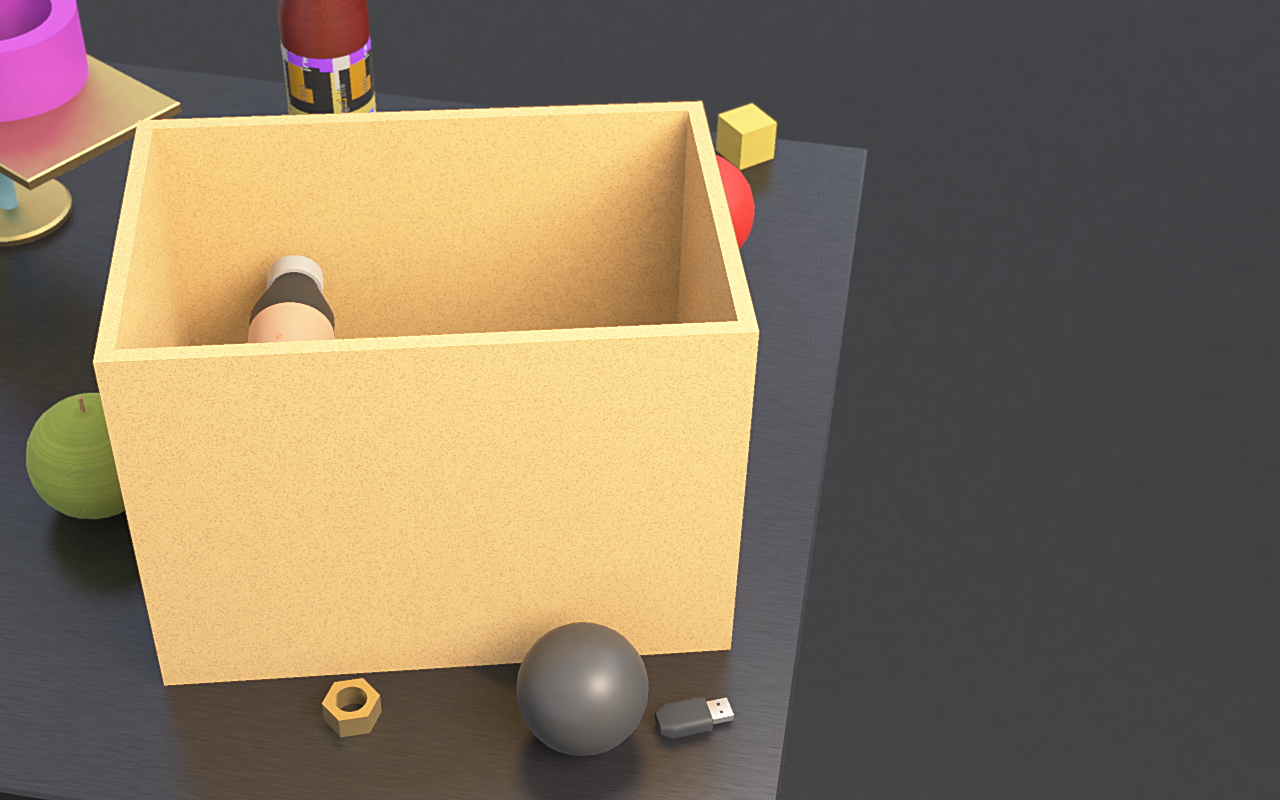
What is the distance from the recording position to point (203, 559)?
2.945 ft

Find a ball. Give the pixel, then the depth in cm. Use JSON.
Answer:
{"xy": [582, 688], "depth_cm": 88.5}

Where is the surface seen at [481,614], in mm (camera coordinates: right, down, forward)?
(-82, 111, 945)

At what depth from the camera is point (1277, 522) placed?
88.22 inches

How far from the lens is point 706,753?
0.93 meters

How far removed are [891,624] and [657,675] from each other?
1.17m

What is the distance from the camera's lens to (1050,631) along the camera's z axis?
2.10 meters

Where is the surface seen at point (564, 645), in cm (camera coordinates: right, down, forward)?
(-3.7, 12.1, 89.6)

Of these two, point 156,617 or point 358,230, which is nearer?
point 156,617

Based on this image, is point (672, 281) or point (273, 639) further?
point (672, 281)

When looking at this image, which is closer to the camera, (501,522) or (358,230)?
(501,522)

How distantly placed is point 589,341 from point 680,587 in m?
0.17

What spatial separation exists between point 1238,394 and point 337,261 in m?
1.70

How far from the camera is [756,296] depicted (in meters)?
1.22

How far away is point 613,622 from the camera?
0.96 meters

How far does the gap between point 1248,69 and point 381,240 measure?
2405 millimetres

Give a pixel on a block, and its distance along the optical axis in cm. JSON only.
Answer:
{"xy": [746, 136], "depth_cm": 131.9}

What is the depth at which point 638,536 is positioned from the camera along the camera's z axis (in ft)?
3.02

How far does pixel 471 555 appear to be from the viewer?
0.92 meters
